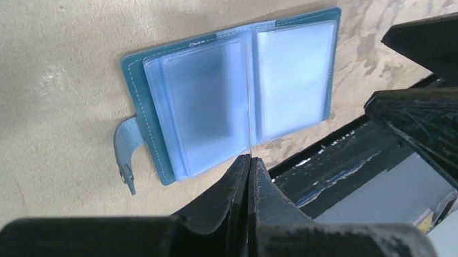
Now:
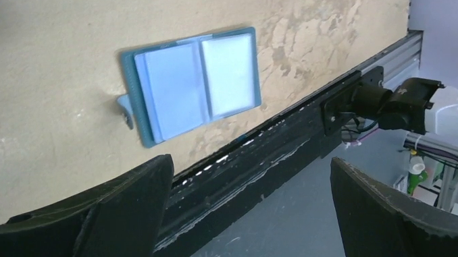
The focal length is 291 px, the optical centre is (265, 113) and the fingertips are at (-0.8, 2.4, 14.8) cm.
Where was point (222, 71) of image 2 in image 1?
[284, 76]
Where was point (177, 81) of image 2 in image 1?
[213, 92]
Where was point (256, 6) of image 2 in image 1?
out of view
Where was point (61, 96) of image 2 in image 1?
[24, 126]
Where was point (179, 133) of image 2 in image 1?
[212, 165]
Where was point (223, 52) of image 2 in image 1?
[290, 48]
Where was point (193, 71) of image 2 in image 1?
[239, 77]
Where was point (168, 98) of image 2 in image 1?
[198, 118]
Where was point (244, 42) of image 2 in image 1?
[324, 32]
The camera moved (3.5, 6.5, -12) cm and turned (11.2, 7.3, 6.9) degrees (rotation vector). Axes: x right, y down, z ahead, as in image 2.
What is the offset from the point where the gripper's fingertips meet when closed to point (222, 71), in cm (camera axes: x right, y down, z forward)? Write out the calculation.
Match in image 1: (284, 76)
Lens distortion: small
Without the rotation = (284, 76) rotated by (-11.2, -7.3, -6.9) degrees = (246, 133)
Parallax in y = 133 - 71 = 62 px
Pixels from centre = 133 - 113 = 20 px
Depth = (focal length * move down - pixels from centre * move ahead) / parallax = (291 * 6.5 - 20 * (-12)) / 62 = (1891.5 - (-240)) / 62 = 2131.5 / 62 = 34.4 cm
Right of the camera = (x - centre x) * depth / focal length = (222 - 265) * 34.4 / 291 = -5.1 cm
Down from the camera = (y - centre y) * depth / focal length = (71 - 113) * 34.4 / 291 = -5.0 cm
Offset = (right, down, depth) - fingertips = (-5.1, -5.0, 34.4) - (-0.8, 2.4, 14.8) = (-4.3, -7.4, 19.6) cm
Is that point where the fingertips would close? no
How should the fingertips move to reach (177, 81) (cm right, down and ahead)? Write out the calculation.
Match in image 1: (213, 92)
Lens distortion: small
Without the rotation = (213, 92) rotated by (-11.2, -7.3, -6.9) degrees = (174, 158)
Parallax in y = 158 - 81 = 77 px
Pixels from centre = 158 - 113 = 45 px
Depth = (focal length * move down - pixels from centre * move ahead) / parallax = (291 * 6.5 - 45 * (-12)) / 77 = (1891.5 - (-540)) / 77 = 2431.5 / 77 = 31.6 cm
Right of the camera = (x - centre x) * depth / focal length = (177 - 265) * 31.6 / 291 = -9.6 cm
Down from the camera = (y - centre y) * depth / focal length = (81 - 113) * 31.6 / 291 = -3.5 cm
Offset = (right, down, depth) - fingertips = (-9.6, -3.5, 31.6) - (-0.8, 2.4, 14.8) = (-8.8, -5.9, 16.8) cm
Is that point where the fingertips would close? no
